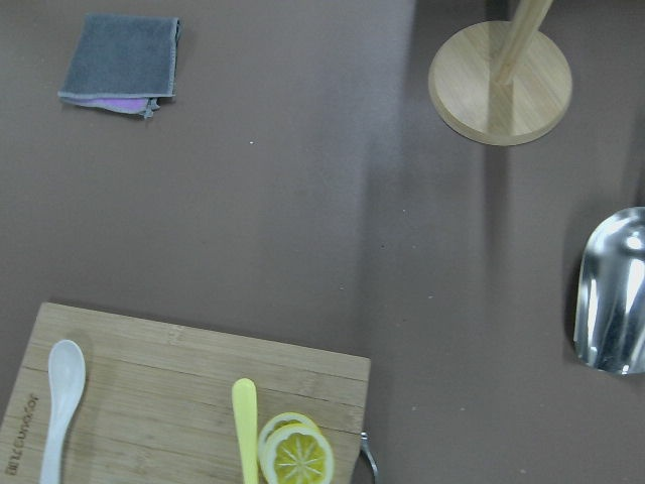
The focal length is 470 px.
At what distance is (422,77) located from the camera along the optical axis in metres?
0.521

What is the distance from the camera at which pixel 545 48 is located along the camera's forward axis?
50.0 centimetres

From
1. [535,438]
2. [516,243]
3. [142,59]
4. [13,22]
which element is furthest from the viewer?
[13,22]

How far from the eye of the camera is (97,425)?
424 millimetres

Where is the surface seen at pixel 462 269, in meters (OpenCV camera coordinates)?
(0.135, 0.028, 0.455)

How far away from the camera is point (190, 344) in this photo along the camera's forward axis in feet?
1.439

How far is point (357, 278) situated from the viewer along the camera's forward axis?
461 mm

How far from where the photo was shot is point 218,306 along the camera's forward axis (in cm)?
46.4

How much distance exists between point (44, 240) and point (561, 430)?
1.778 feet

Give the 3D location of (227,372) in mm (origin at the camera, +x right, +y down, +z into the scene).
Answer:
(-89, 121, 428)

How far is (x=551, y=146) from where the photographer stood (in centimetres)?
48.4

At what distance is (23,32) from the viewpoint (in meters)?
0.584

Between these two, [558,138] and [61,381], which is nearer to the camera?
[61,381]

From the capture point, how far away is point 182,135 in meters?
0.523

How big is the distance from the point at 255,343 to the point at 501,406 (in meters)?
0.229

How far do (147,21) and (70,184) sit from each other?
216 millimetres

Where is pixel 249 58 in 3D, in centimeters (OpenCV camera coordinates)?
(-8.7, -21.3, 54.7)

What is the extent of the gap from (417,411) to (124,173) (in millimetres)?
393

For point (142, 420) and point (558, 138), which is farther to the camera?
point (558, 138)

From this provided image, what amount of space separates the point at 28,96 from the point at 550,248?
61.0 centimetres

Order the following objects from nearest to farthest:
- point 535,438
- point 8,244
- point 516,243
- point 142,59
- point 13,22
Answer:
point 535,438 → point 516,243 → point 8,244 → point 142,59 → point 13,22

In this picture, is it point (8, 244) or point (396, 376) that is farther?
point (8, 244)

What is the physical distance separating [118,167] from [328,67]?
0.262 m
